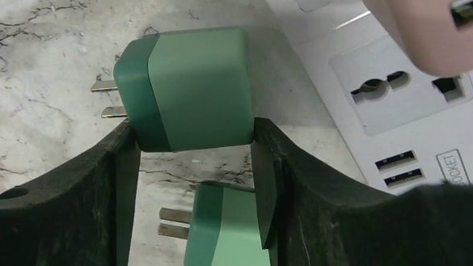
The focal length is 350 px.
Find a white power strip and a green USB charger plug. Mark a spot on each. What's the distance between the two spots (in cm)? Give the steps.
White power strip: pixel (424, 125), depth ≈ 11.3 cm
Green USB charger plug: pixel (182, 77), depth ≈ 11.7 cm
Difference in the image plane ≈ 8.0 cm
Depth difference = 11.7 - 11.3 = 0.4 cm
Distance = sqrt(difference in the image plane^2 + depth difference^2) = sqrt(8.0^2 + 0.4^2) = 8.0 cm
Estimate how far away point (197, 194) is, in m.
0.173
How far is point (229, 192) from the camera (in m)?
0.172
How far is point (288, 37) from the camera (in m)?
0.102
